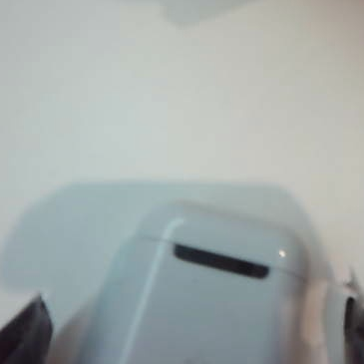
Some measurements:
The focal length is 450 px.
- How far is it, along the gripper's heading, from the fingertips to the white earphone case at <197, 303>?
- 7 millimeters
